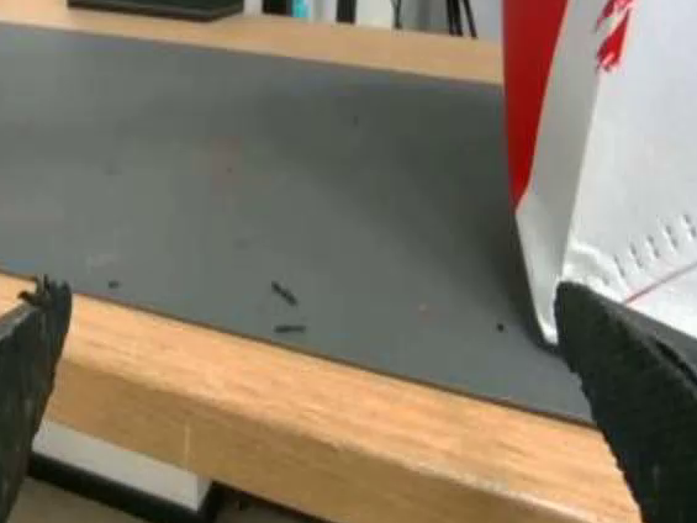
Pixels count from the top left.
In this picture, how far from the camera is the spot at pixel 333,231? Approximately 11.7 in.
how far away is the spot at pixel 664,163 from the camera in this shot Approximately 8.2 in.
What distance separates the spot at pixel 72,223 from the camera? Approximately 11.0 in.
Which one is farther, camera-wise: the spot at pixel 584,98 or the spot at pixel 103,41? The spot at pixel 103,41.
Distance between the spot at pixel 333,231 and the spot at pixel 664,163 please Approximately 5.5 in.
